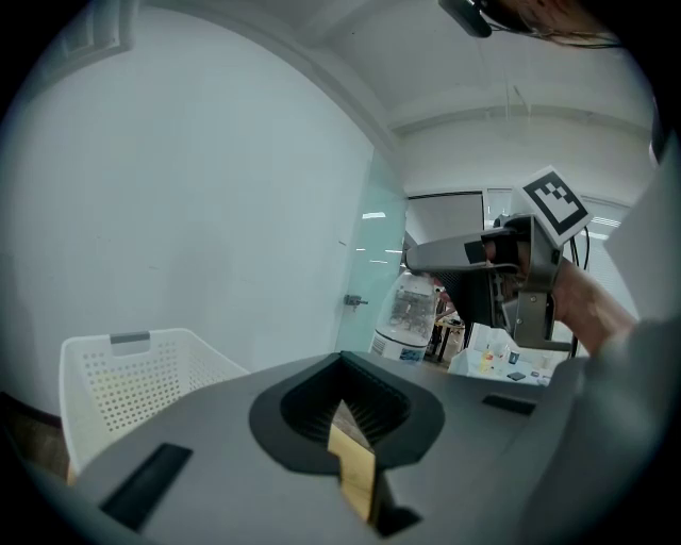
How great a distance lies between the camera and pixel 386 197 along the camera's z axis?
4.773ft

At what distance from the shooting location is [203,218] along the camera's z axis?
21.50 inches

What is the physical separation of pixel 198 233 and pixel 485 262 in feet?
2.824

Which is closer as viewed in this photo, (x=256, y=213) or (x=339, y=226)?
(x=256, y=213)

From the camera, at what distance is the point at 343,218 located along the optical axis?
1.169m

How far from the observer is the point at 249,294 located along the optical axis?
74.7cm

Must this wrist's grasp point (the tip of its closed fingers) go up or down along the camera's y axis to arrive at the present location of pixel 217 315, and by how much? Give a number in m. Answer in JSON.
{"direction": "down", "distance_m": 0.148}

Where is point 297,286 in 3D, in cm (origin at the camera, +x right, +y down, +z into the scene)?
(-26.8, 8.6, 96.0)

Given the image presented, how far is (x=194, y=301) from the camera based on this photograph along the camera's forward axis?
55.3 centimetres

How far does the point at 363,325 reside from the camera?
134.5 cm

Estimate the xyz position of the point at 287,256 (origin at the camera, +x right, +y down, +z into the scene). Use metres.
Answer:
(-0.304, -0.097, 0.886)

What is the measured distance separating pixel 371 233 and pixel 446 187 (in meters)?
1.182

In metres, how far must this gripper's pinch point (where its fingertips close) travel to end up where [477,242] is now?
0.134

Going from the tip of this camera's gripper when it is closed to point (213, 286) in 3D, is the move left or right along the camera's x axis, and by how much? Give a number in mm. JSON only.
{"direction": "left", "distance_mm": 586}

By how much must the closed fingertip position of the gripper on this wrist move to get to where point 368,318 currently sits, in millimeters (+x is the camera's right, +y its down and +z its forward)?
(239, 360, 1289)

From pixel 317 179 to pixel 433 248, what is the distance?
103.1 cm

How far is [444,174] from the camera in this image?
156.5 cm

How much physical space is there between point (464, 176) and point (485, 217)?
0.586 m

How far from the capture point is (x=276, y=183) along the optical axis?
2.501 feet

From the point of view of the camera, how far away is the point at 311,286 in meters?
1.039

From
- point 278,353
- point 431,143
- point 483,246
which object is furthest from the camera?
point 431,143

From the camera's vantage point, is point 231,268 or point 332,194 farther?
point 332,194

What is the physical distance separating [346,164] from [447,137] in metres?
1.727

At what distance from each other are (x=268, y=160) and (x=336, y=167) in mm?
522

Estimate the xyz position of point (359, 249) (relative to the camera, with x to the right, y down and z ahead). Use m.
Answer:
(0.138, -0.180, 1.219)

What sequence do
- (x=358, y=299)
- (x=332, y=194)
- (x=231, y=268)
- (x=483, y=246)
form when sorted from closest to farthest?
(x=483, y=246), (x=231, y=268), (x=332, y=194), (x=358, y=299)

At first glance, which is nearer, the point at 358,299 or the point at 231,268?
the point at 231,268
